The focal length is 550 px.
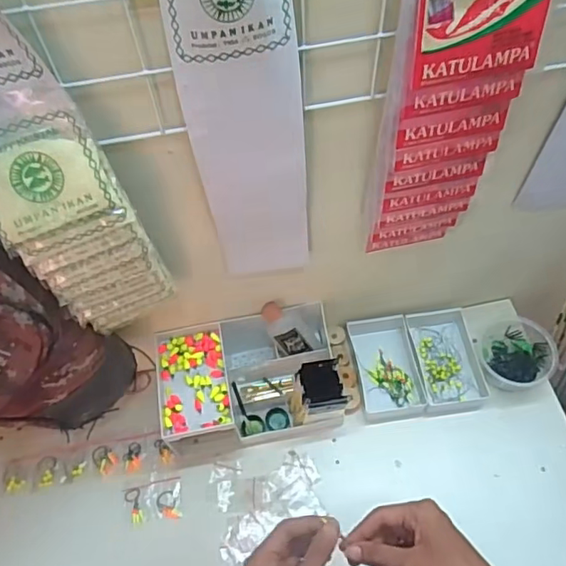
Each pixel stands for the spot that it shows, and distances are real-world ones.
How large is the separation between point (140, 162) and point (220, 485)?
1.442 feet

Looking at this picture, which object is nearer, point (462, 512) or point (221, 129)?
point (221, 129)

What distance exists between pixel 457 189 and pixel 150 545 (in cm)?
56.0

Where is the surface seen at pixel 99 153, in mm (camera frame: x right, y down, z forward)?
(-143, -101, 426)

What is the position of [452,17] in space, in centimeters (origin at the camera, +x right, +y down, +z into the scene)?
(11.9, -18.6, 38.4)

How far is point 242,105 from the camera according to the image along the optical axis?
0.421 meters

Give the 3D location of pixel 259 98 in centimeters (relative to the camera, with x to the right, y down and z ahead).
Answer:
(-1.8, -14.0, 41.8)

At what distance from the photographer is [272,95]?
41.8 centimetres

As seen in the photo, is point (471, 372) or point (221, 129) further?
point (471, 372)

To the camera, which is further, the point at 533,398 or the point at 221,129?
the point at 533,398

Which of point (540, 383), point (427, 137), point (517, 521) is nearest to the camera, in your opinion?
point (427, 137)

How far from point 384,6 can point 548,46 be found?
165 mm

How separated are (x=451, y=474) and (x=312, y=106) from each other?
50.6cm

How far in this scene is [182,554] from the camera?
26.86 inches

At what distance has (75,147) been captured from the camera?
41.4 cm

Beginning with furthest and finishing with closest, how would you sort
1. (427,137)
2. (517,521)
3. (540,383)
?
(540,383), (517,521), (427,137)

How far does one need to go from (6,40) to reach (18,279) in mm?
204

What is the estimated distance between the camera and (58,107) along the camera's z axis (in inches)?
15.53

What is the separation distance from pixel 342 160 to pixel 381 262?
0.263 m

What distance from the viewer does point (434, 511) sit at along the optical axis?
496 mm

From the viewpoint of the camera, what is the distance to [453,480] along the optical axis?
2.324 feet

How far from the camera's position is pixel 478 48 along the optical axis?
0.407 metres

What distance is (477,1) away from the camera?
381 mm
